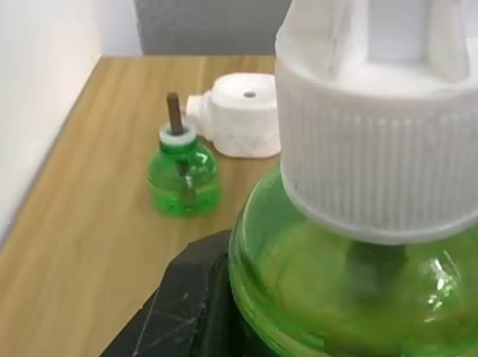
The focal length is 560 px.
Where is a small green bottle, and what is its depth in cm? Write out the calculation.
Pixel: (184, 182)
Endpoints: (156, 155), (212, 155)
Apparent span = 212 - 156 = 56 px
Physical span ≈ 3.4 cm
Depth = focal length · physical span / apparent span = 560 · 3.4 / 56 = 34.0 cm
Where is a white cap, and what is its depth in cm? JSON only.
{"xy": [400, 48], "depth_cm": 5.7}
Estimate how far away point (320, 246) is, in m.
0.064
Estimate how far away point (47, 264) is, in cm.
31.0
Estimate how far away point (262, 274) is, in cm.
6.8
